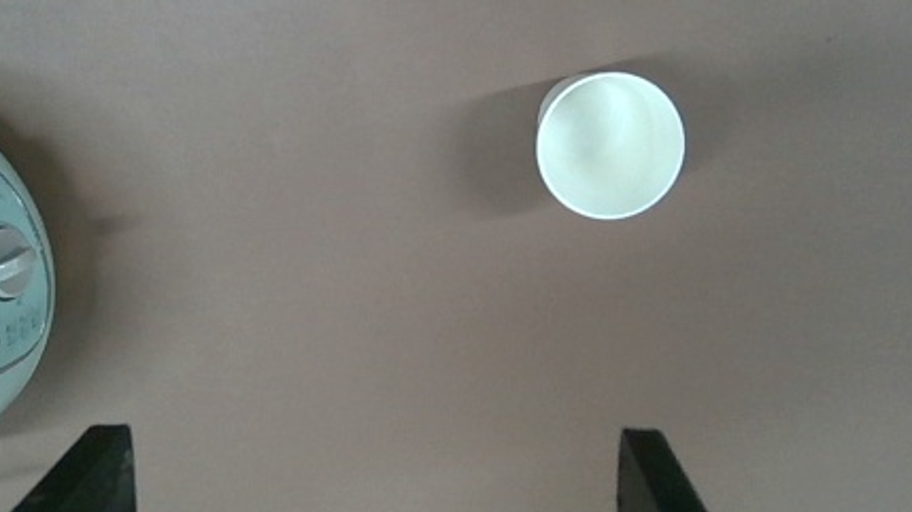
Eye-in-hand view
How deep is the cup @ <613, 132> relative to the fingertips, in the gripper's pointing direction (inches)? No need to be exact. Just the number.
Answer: 13
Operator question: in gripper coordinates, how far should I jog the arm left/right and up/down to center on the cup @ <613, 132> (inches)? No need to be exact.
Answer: right by 5, up by 2
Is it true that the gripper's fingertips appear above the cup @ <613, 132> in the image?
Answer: no
